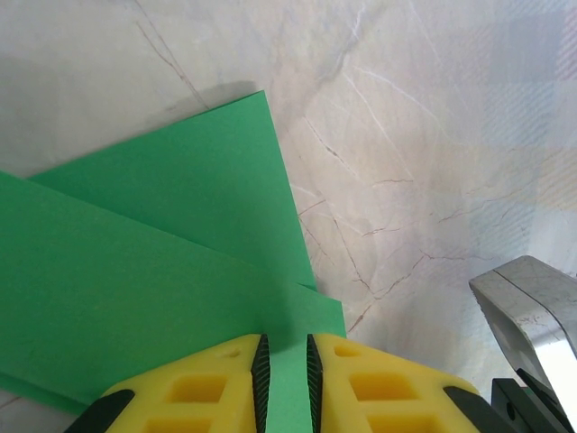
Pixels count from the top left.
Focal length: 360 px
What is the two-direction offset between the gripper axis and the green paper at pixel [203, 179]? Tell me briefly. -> Translate 1.7 centimeters left and 4.7 centimeters up.
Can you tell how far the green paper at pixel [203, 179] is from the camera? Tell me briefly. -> About 7.3 centimeters from the camera.
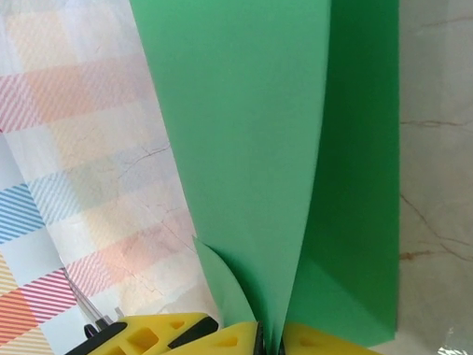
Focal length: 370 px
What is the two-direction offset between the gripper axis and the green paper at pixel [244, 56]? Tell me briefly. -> Translate 0.6 centimeters left and 6.4 centimeters up.
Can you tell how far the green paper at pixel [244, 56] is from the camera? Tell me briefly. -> About 9.4 centimeters from the camera.
